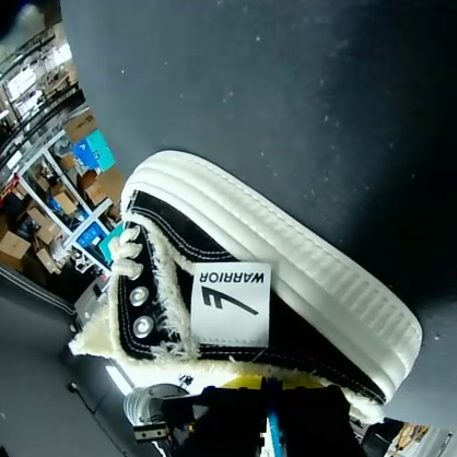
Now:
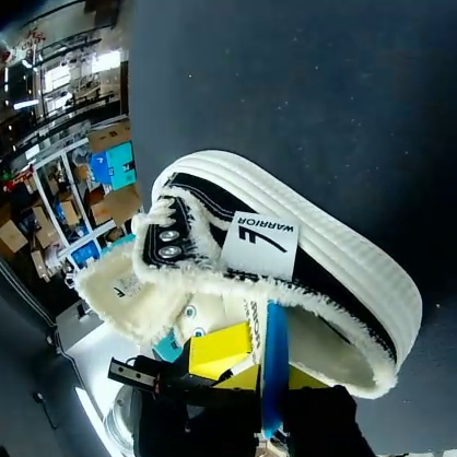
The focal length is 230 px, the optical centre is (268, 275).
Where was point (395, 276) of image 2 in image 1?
[383, 313]
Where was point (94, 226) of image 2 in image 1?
[93, 208]
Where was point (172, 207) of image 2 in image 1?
[138, 241]
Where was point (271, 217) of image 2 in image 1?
[238, 256]
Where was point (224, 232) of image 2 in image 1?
[193, 274]
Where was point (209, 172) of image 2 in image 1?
[167, 191]
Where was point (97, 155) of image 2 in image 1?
[79, 143]
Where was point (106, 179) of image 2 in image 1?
[93, 163]
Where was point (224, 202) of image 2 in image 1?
[188, 235]
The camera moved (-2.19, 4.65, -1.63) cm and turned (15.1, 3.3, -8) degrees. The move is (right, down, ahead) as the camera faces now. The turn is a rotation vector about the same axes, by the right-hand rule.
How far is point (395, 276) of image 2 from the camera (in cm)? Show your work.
Match in image 1: (383, 313)
Lens distortion: too large to triangulate
Depth by eye: about 10.2 cm
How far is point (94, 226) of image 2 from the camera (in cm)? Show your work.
Match in image 1: (93, 208)
Lens distortion: too large to triangulate
Depth by eye: about 214.5 cm
